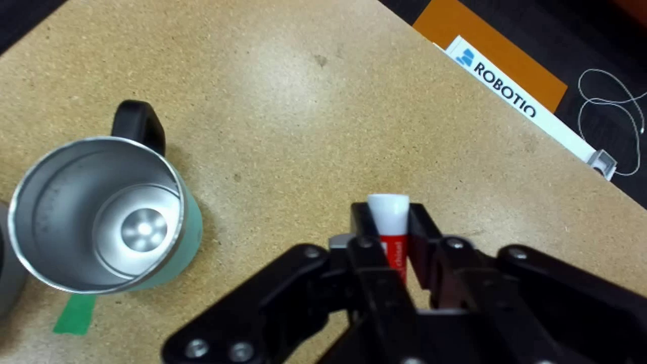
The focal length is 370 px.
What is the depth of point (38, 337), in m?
0.275
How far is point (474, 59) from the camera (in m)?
0.796
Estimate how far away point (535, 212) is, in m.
0.386
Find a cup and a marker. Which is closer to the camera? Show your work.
Cup: pixel (104, 220), depth ≈ 28.8 cm
Marker: pixel (387, 205), depth ≈ 16.2 cm
Compare the depths: 16.2 < 28.8
Answer: marker
